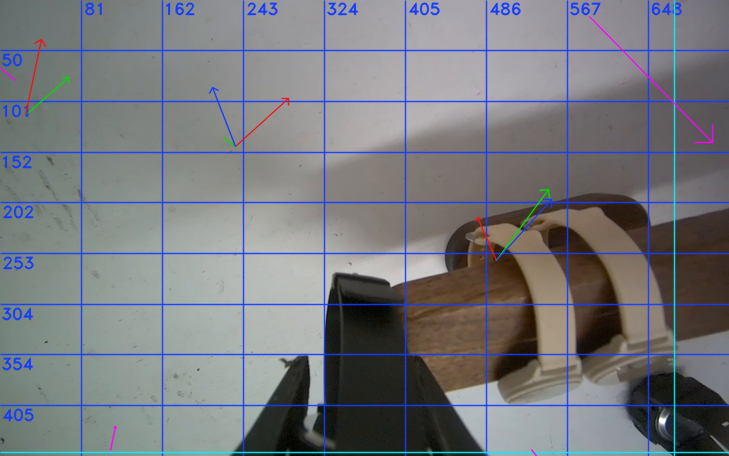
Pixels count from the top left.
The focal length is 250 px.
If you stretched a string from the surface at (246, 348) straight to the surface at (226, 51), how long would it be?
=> 19.5 cm
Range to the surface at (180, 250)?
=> 18.4 cm
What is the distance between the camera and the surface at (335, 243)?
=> 18.2 cm
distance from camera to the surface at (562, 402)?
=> 20.3 cm
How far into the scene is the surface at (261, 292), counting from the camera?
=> 18.9 cm
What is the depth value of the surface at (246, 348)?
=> 19.6 cm
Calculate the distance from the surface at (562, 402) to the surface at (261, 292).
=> 25.0 cm
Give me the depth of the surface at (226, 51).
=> 16.3 cm
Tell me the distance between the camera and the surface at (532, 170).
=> 17.4 cm
